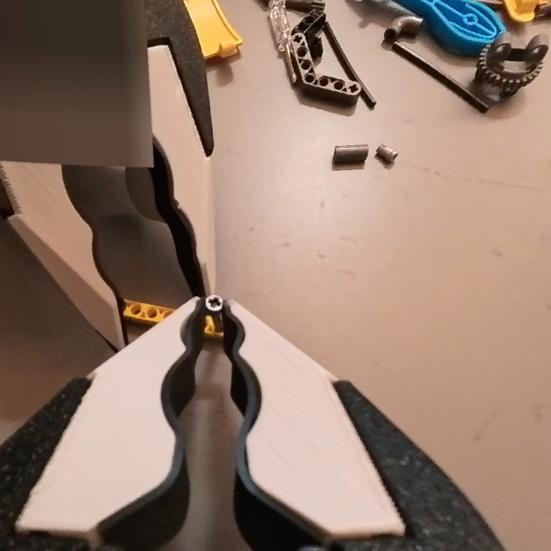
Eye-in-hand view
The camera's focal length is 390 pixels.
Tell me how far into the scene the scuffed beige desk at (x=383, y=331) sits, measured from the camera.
It's about 18.4 centimetres away.
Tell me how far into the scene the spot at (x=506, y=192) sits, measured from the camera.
It's about 22.0 centimetres away.
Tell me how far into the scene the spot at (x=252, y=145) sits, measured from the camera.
It's about 22.9 centimetres away.
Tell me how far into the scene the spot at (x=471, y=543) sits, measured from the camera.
It's about 6.1 centimetres away.
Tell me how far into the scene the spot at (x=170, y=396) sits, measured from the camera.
It's about 8.7 centimetres away.
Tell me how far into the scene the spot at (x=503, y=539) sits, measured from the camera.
It's about 14.8 centimetres away.
